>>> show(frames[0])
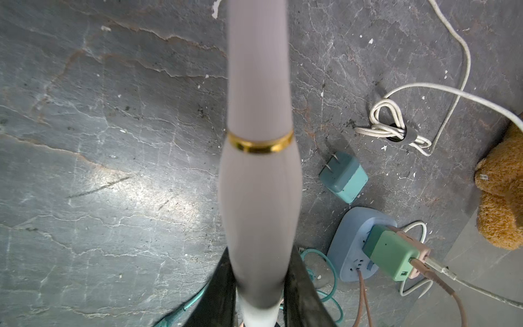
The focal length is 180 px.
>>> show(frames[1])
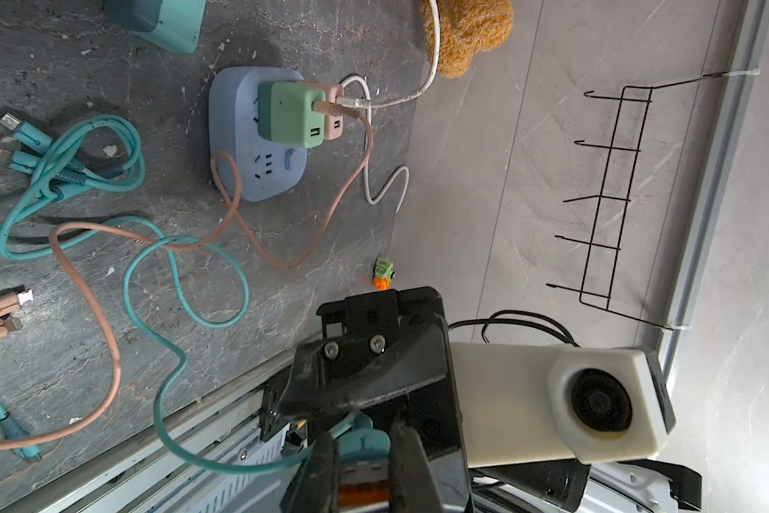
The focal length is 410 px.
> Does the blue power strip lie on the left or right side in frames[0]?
right
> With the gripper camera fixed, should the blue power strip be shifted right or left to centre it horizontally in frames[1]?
right
